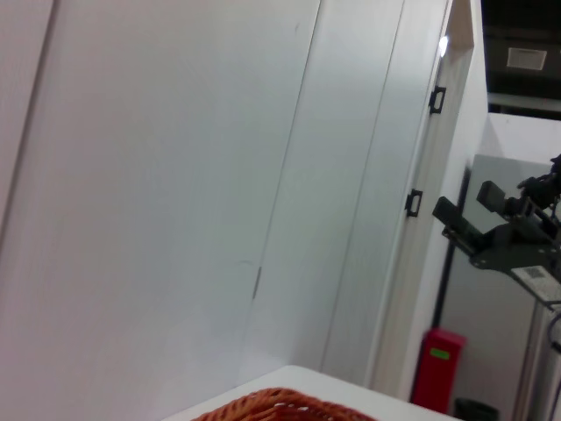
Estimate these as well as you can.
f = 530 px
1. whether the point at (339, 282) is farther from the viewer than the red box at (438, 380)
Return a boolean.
False
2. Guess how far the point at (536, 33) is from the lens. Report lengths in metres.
2.268 m.
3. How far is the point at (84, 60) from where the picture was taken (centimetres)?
35.6 cm.
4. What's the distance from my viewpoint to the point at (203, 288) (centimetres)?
55.0 cm.
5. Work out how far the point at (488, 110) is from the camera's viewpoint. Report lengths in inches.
71.5 in.
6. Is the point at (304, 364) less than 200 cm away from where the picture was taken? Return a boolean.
True
